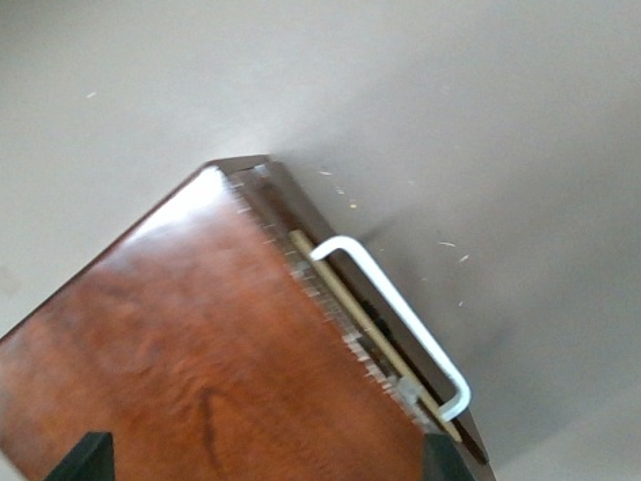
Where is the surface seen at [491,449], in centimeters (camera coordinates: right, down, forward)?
(18.3, 22.5, 56.6)

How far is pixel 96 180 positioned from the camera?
0.544 meters

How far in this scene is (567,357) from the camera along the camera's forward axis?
0.544m

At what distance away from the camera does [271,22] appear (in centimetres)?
50.7

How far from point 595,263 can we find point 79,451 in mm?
518

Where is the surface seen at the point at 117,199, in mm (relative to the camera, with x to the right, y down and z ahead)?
(-215, -43, 546)

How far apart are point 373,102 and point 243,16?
0.494ft

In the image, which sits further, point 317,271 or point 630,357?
point 630,357

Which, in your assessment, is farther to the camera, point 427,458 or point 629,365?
point 629,365

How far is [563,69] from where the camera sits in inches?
19.62

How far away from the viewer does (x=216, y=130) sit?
0.528 m

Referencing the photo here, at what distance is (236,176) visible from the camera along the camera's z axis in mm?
347

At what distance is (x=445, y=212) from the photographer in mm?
528

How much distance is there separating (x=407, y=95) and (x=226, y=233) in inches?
10.51

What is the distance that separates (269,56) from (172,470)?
37.7cm

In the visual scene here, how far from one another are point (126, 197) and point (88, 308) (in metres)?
0.225

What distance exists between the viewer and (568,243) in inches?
20.68

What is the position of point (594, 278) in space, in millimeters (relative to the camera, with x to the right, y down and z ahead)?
(272, 38, 529)

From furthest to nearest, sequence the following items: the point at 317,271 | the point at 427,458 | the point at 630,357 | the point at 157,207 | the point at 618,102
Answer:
the point at 630,357
the point at 618,102
the point at 317,271
the point at 157,207
the point at 427,458

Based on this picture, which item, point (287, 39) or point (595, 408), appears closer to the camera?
point (287, 39)

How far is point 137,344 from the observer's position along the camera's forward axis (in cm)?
34.6

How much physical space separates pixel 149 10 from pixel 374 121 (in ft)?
0.810

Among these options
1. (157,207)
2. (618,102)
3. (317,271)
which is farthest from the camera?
(618,102)
